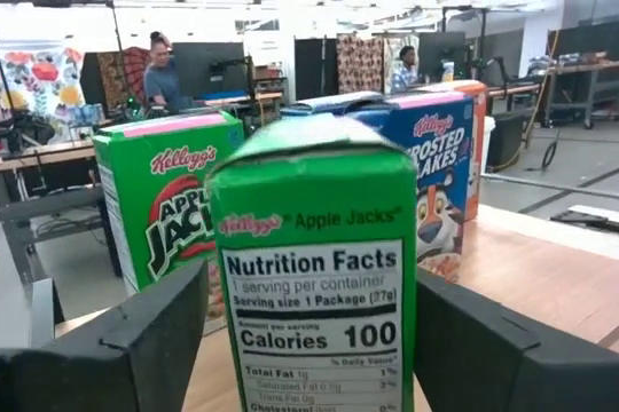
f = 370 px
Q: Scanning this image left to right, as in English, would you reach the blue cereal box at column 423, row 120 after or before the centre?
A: After
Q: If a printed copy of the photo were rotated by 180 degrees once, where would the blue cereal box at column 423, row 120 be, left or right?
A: Left
